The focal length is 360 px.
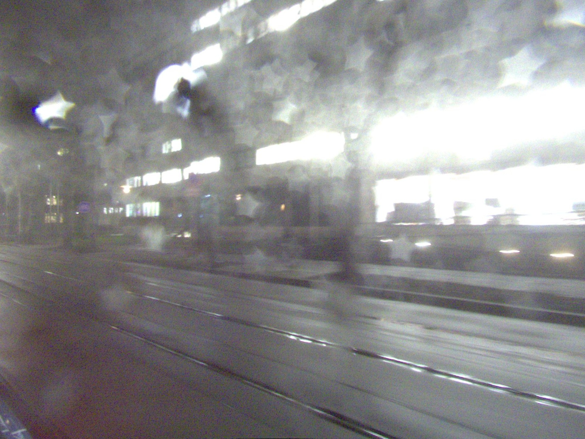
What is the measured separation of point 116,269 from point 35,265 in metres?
3.73

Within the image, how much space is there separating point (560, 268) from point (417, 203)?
11.8 metres

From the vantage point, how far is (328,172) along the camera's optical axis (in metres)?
22.8

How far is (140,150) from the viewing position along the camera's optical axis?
136 feet

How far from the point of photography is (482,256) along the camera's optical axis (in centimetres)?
1251

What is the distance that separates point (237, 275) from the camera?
37.7 feet

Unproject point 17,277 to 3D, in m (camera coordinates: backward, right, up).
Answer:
(-10.39, -8.06, -1.64)

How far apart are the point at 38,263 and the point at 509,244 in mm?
18544

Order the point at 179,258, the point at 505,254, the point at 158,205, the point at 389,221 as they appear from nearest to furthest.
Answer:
the point at 505,254 < the point at 179,258 < the point at 389,221 < the point at 158,205

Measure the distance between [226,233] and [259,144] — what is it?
292 inches

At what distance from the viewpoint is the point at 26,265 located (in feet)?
44.1

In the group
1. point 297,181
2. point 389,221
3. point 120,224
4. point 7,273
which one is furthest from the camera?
point 120,224

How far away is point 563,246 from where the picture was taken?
44.4ft

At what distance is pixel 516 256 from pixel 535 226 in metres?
7.02

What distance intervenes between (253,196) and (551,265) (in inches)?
767

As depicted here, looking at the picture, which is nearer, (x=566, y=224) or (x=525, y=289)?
(x=525, y=289)

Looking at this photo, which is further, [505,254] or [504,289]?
[505,254]

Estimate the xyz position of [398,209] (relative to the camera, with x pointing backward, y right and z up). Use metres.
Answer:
(-21.85, 6.23, 0.59)

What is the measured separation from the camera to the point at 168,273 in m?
11.5

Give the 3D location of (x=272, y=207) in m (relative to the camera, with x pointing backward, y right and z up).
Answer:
(-26.42, -1.46, 0.87)

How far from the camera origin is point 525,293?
7.77 metres

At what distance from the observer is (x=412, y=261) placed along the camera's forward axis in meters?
13.2

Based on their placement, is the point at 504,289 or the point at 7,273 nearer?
the point at 504,289
